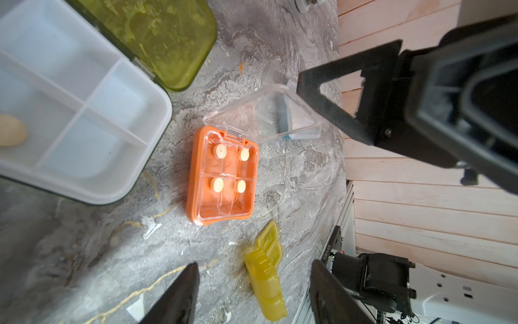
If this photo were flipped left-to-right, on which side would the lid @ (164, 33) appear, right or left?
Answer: right
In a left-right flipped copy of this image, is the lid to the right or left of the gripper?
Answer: right
